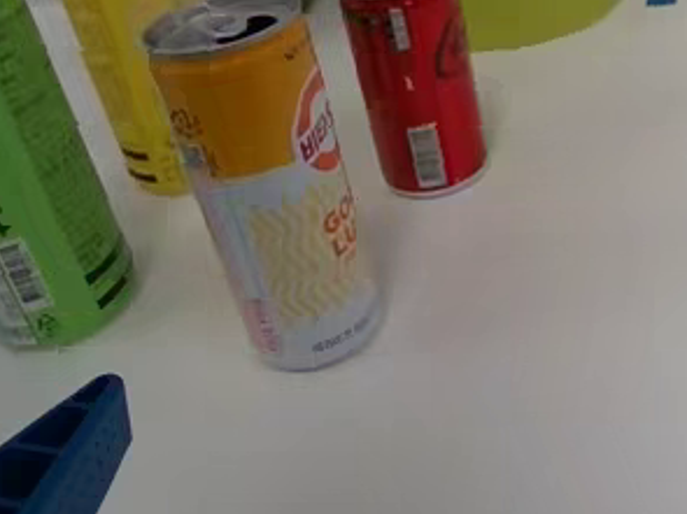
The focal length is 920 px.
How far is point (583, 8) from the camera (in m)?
0.56
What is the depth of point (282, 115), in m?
0.29
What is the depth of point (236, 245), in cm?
31.1
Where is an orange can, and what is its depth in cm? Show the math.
Location: (275, 182)
Endpoints: (199, 204), (340, 157)
Size in the image = sqrt((340 - 199)**2 + (204 - 157)**2) = 149 px
Real size ~ 5.0 cm
Distance = focal length * real size / size in the image = 920 * 5.0 / 149 = 30.9 cm
